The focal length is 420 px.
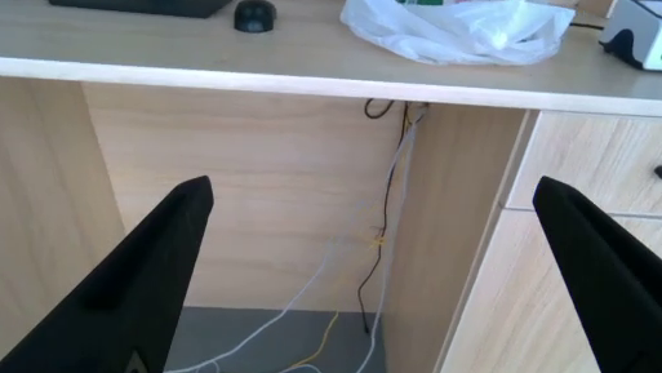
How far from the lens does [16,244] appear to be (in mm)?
783

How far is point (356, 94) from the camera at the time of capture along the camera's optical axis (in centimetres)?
41.0

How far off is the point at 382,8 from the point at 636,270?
451 millimetres

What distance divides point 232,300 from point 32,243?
0.622 meters

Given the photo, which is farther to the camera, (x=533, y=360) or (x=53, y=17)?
(x=533, y=360)

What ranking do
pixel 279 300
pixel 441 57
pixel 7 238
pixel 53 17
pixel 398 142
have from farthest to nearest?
pixel 279 300, pixel 398 142, pixel 7 238, pixel 53 17, pixel 441 57

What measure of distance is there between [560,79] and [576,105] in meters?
0.048

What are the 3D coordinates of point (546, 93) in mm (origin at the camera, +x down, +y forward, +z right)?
(-91, 409, 211)

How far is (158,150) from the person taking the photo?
1014 mm

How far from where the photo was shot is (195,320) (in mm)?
1274

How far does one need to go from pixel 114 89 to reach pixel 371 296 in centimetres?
86.4

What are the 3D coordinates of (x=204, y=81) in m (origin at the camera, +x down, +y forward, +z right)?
(-0.099, 0.410, -0.121)

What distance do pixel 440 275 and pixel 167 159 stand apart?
699 millimetres

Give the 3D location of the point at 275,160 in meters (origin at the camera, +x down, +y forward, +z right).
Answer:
(-0.058, 1.017, -0.134)

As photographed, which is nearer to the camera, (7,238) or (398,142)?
(7,238)

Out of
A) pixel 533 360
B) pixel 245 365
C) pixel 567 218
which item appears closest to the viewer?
pixel 567 218

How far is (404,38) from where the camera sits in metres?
0.466

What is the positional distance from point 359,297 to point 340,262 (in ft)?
0.511

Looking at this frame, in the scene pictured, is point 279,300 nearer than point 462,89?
No

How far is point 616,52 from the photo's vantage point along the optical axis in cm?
53.5

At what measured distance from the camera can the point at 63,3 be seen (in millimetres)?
591

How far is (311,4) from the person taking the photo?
0.682 m

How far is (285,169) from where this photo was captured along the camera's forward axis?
1.030 meters
